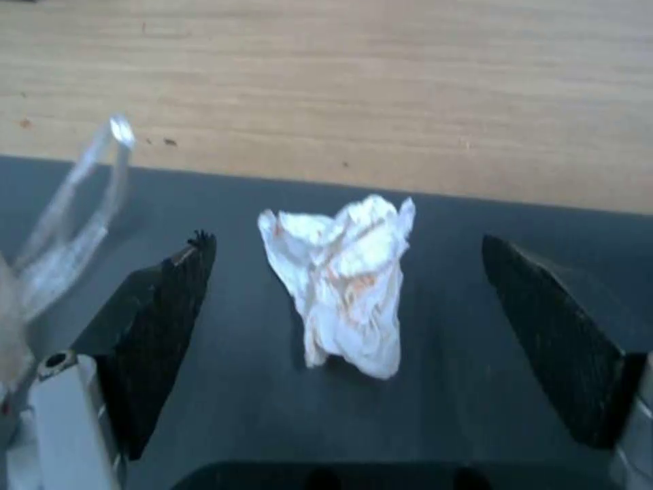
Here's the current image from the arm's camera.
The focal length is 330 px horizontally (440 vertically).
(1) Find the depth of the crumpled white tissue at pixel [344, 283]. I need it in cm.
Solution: approximately 12.1 cm
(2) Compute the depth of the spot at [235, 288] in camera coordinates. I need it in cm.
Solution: approximately 14.7 cm
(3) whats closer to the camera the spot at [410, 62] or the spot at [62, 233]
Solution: the spot at [62, 233]
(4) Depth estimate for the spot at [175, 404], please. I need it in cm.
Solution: approximately 12.2 cm
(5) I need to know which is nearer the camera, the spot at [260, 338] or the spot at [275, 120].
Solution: the spot at [260, 338]
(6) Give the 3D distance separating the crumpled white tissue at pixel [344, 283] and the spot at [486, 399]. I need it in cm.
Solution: approximately 6.8 cm
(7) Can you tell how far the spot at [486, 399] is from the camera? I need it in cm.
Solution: approximately 13.1 cm
